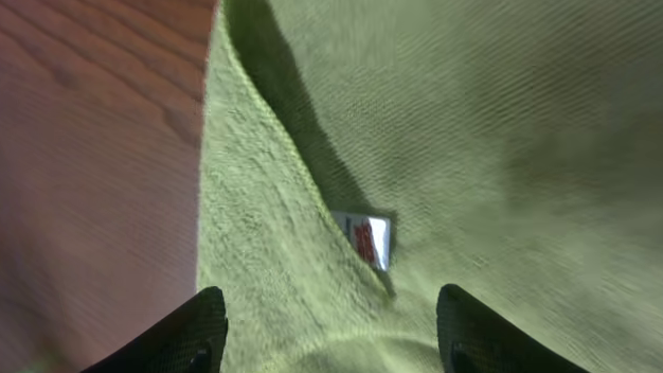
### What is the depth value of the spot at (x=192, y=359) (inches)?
2.9 in

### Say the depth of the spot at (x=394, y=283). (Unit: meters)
0.148 m

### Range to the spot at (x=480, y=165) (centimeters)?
12.5 cm

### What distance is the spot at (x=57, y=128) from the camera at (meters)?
0.197 m

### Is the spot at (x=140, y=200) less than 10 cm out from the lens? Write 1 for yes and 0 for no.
0

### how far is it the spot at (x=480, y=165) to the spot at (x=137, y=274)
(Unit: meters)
0.200 m

